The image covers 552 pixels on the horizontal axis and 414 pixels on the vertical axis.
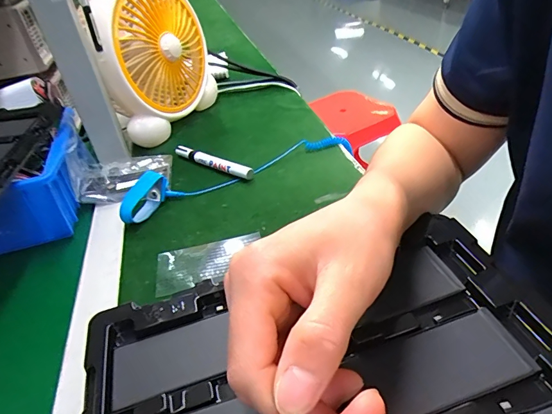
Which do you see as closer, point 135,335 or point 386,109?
point 135,335

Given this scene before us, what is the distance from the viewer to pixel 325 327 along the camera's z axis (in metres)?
0.144

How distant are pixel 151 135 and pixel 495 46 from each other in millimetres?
483

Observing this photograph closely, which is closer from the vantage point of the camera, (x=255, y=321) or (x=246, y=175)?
(x=255, y=321)

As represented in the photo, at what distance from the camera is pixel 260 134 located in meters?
0.600

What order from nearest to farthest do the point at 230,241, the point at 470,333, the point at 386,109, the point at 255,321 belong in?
the point at 255,321 < the point at 470,333 < the point at 230,241 < the point at 386,109

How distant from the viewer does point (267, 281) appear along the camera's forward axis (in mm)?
160

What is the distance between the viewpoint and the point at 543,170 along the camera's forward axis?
0.763 ft

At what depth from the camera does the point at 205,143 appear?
1.904 feet

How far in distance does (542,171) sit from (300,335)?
0.187m

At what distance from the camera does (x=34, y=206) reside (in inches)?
16.48

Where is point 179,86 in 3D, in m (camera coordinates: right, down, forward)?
(-0.167, -0.209, 0.682)

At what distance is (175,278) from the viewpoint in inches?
14.97

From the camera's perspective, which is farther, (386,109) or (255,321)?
(386,109)

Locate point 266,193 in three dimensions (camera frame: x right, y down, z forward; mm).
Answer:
(-11, -17, 475)

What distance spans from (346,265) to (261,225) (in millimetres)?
268

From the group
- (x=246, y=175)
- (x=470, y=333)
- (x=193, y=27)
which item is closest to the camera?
(x=470, y=333)

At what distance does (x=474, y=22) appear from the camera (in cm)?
28.3

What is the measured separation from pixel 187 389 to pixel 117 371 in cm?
4.9

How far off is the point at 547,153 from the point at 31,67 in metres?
0.637

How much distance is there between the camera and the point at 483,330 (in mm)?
233

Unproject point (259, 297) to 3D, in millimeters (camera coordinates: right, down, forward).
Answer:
(-7, 36, 158)

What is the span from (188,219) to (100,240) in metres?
0.099
